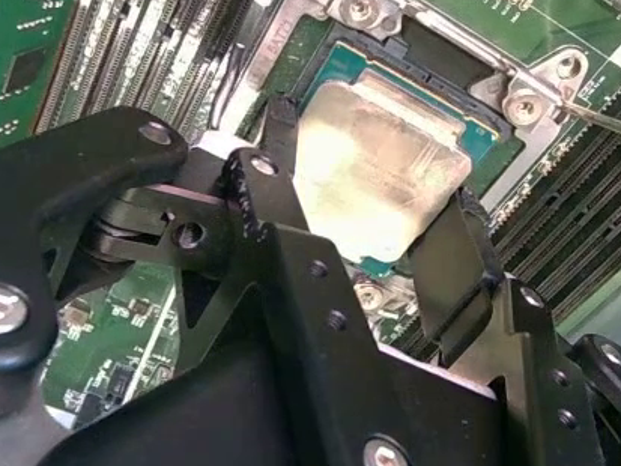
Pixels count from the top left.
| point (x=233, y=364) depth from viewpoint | 7.4 cm |
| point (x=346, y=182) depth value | 14.5 cm |
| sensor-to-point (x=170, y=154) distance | 10.3 cm |
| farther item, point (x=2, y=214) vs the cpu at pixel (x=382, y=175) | the cpu at pixel (x=382, y=175) |
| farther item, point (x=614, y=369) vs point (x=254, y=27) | point (x=254, y=27) |
